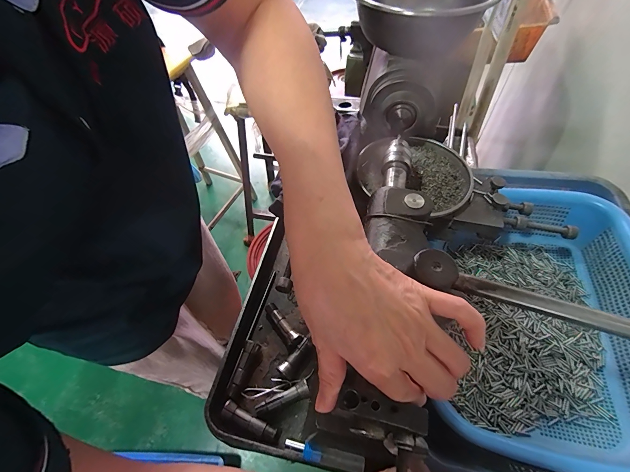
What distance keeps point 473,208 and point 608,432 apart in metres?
0.28

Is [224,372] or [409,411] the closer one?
[409,411]

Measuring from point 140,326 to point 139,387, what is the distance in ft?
2.67

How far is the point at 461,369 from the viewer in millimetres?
185

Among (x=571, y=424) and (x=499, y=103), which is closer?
(x=571, y=424)

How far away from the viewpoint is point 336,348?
0.586 ft

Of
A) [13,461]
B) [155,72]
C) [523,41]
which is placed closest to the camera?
[13,461]

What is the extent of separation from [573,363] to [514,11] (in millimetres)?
564

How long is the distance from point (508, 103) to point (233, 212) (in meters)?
1.41

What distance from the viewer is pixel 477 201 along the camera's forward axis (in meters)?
0.40

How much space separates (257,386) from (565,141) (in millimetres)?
1663

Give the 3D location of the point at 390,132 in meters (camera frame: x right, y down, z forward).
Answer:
(0.105, -0.146, 0.432)

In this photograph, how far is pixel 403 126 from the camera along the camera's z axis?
41.8 cm

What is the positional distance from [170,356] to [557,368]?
0.56 m

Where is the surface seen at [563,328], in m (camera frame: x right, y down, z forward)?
(0.326, 0.122, 0.405)

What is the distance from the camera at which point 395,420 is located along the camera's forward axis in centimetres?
19.2

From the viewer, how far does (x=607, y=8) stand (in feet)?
3.79

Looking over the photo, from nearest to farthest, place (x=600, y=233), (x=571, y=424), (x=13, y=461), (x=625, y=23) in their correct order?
(x=13, y=461) → (x=571, y=424) → (x=600, y=233) → (x=625, y=23)

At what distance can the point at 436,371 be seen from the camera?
0.591 feet

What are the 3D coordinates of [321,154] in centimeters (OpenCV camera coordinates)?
(0.4, -5.3, 19.8)

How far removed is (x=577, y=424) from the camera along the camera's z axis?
35.3 cm

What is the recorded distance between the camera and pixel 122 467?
0.24 m

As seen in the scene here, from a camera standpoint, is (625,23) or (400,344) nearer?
(400,344)
